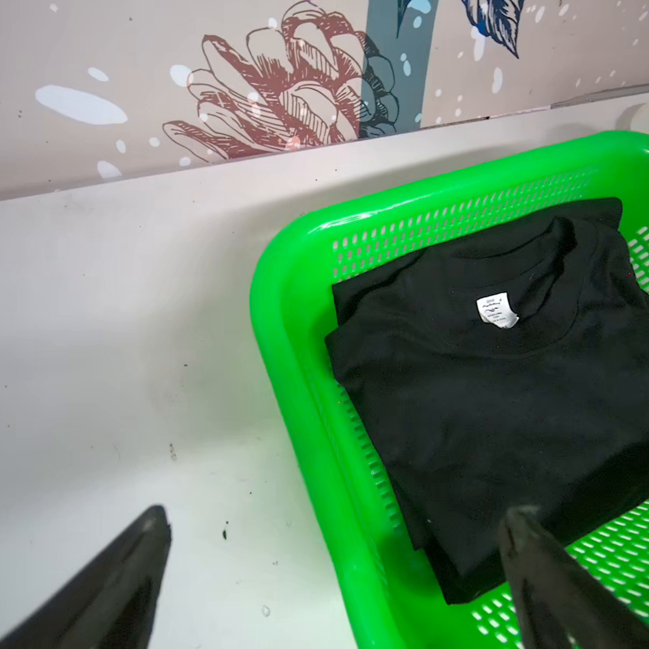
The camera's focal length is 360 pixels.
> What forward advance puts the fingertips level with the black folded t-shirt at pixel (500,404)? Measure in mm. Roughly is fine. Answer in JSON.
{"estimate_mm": 139}
